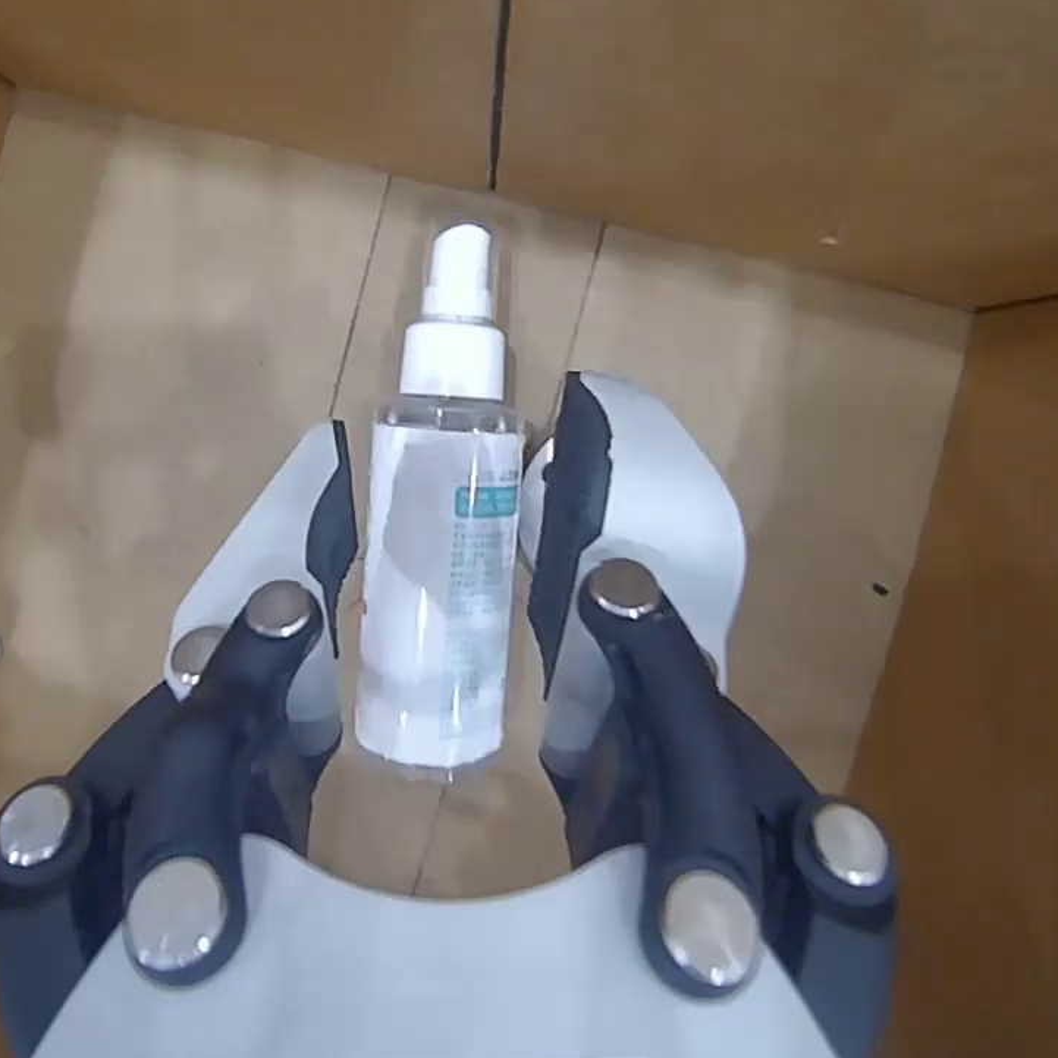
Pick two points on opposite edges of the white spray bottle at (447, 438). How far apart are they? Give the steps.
Real size ≈ 12.6 cm
Edges: (425, 767), (462, 224)
Apparent size = √((462 - 425)² + (767 - 224)²) = 544 px
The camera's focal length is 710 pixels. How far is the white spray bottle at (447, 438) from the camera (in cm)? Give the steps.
Distance = focal length · real size / apparent size = 710 · 12.6 / 544 = 16.4 cm
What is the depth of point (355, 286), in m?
0.202
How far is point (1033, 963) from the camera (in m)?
0.122
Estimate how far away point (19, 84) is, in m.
0.196
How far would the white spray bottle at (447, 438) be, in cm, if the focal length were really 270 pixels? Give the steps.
Distance = focal length · real size / apparent size = 270 · 12.6 / 544 = 6.3 cm
